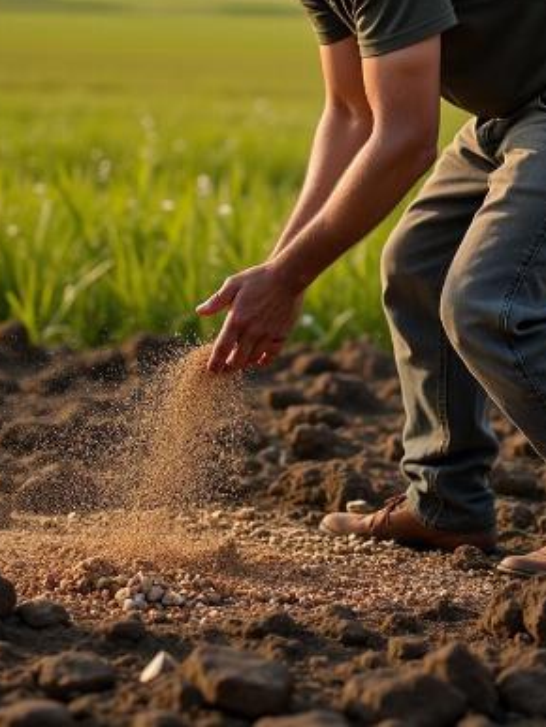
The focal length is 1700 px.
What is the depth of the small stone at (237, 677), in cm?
280.1
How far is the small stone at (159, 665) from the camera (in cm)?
295.9
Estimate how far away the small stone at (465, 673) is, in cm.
292.6
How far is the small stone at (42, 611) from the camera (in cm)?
323.0
